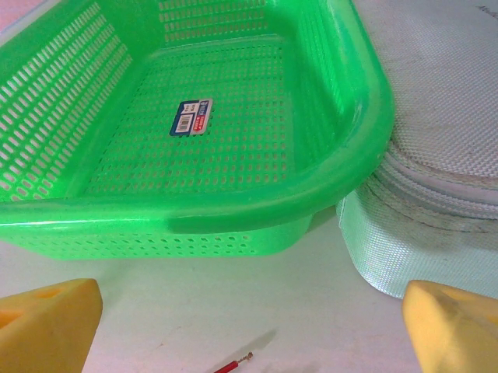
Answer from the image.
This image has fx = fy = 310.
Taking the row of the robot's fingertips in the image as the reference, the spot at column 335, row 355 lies below it.
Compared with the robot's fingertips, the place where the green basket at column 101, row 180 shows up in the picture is higher.
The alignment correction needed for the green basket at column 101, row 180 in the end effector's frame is 13 cm left and 4 cm down.
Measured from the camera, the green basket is 26 cm away.
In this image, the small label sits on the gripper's left.
